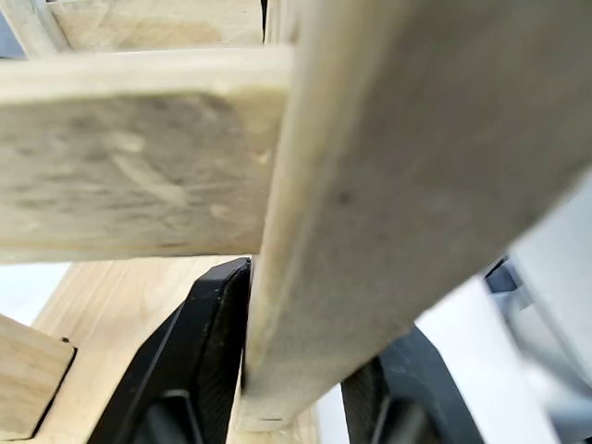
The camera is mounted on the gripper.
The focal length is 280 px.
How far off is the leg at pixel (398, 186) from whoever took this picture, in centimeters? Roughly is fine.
Roughly 3 centimeters.
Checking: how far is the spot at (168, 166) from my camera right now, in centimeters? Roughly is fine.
4 centimeters or so.
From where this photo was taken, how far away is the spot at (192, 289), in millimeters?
Looks like 67 millimeters.
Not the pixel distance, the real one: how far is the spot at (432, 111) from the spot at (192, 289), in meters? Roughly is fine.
0.06 meters
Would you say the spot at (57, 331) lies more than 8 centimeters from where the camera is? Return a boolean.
true
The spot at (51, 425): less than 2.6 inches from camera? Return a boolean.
false
